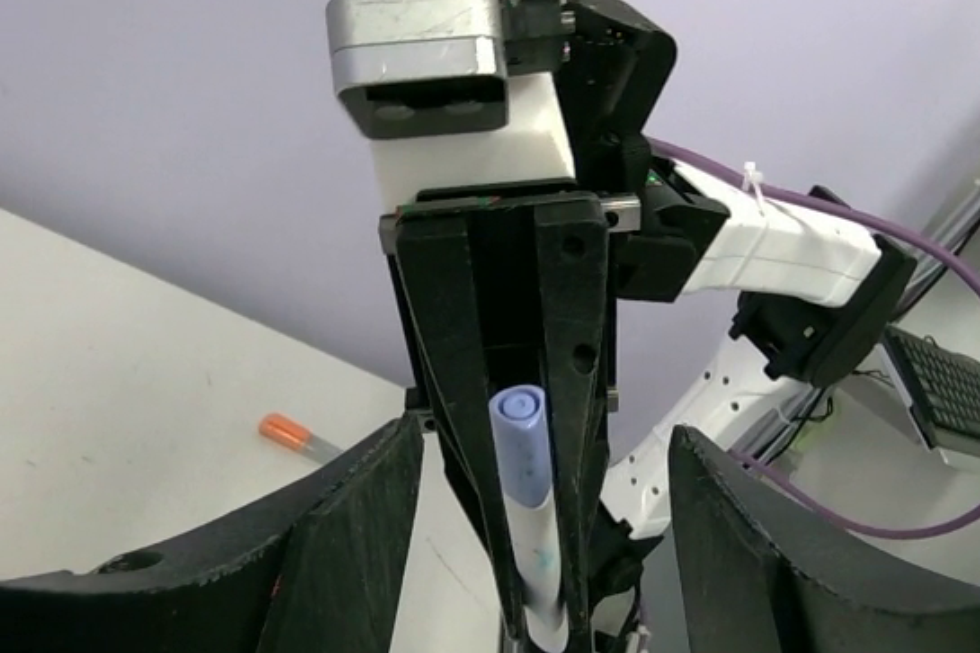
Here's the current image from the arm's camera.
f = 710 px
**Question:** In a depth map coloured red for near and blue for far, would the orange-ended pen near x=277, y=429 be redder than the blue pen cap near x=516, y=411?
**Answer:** no

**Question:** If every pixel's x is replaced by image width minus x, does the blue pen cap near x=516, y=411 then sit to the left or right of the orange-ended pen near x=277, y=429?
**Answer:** left

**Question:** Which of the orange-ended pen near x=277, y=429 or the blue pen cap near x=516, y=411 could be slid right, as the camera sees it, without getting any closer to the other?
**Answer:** the blue pen cap

